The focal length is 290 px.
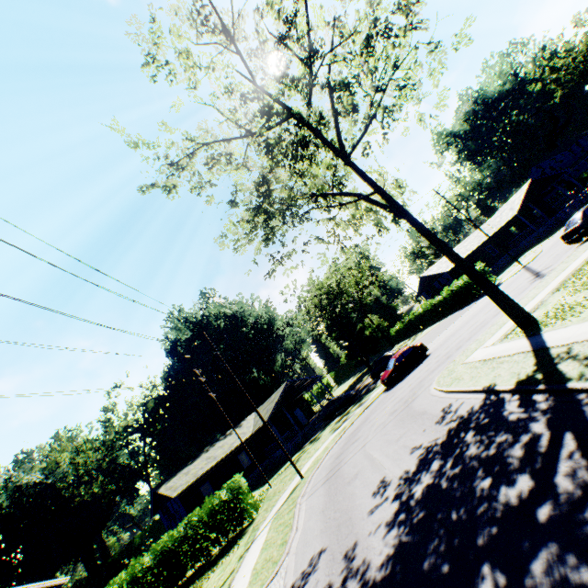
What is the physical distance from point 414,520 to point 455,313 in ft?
109

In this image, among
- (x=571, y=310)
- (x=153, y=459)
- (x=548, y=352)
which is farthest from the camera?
(x=153, y=459)

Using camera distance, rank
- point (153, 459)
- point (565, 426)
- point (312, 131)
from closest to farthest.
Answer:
point (565, 426)
point (312, 131)
point (153, 459)

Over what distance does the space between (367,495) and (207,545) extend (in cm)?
1398

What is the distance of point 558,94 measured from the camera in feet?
165

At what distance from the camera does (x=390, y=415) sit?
16859mm

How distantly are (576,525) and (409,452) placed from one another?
6.81 m

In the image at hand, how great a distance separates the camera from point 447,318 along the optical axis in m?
37.0

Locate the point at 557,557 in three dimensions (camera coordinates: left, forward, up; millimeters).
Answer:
(-3697, 4129, -3697)

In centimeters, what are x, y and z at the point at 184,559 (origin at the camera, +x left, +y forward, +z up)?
(672, 1800, -1623)

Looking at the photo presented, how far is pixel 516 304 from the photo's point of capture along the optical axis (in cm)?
1330

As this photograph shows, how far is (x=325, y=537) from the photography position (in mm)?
9664

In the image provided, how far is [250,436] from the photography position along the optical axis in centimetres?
3619

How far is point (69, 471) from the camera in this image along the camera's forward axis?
5506cm

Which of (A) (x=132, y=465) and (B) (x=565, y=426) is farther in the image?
(A) (x=132, y=465)

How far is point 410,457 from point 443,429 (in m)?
1.51

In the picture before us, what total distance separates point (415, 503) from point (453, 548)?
222 cm

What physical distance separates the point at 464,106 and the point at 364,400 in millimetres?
85731

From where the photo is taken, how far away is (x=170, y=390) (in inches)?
2050

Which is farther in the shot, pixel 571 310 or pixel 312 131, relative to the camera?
pixel 312 131

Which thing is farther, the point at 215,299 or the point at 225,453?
the point at 215,299

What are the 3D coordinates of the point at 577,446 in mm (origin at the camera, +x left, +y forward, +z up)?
(-5351, 5551, -2871)

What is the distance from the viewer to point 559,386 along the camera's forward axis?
24.2ft
